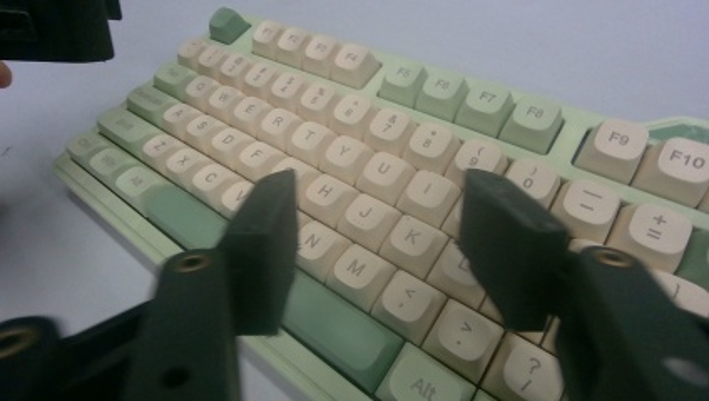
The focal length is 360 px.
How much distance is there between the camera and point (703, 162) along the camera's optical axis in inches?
4.36

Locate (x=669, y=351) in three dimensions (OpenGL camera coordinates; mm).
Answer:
(44, -21, -50)

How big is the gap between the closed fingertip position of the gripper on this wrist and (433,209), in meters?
0.024

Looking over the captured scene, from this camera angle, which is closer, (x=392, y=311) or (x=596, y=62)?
(x=392, y=311)

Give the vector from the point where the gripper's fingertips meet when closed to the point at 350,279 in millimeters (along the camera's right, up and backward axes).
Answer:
(-10, -17, -4)

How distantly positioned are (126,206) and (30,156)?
0.119 m

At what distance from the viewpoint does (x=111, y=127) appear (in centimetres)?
17.9

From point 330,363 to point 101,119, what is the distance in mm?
168

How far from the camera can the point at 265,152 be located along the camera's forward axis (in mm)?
153

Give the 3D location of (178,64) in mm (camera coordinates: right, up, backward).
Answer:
(-99, 78, -205)

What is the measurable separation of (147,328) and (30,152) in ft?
0.794

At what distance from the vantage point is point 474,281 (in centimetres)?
11.0

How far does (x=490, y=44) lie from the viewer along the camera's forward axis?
22.1 cm

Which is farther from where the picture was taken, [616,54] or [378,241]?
[616,54]

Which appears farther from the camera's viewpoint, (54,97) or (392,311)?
(54,97)

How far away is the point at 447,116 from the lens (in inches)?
5.88

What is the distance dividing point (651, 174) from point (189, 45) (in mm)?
221

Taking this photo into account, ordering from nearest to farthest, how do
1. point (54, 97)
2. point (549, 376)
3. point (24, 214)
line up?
1. point (549, 376)
2. point (24, 214)
3. point (54, 97)

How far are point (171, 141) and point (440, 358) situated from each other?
14.6 centimetres

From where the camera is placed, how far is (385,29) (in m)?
0.247

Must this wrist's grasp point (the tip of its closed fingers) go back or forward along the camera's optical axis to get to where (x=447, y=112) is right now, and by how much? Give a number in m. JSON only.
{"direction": "forward", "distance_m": 0.036}

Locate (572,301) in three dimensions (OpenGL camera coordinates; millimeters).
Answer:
(41, -19, -67)

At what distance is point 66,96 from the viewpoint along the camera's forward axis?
0.838 feet

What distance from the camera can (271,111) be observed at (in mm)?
165

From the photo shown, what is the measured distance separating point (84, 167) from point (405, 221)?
0.160 m

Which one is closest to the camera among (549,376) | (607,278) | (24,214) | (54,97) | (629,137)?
(607,278)

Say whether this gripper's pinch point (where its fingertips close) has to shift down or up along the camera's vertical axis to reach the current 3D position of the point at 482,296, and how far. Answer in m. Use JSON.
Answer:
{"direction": "down", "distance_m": 0.020}
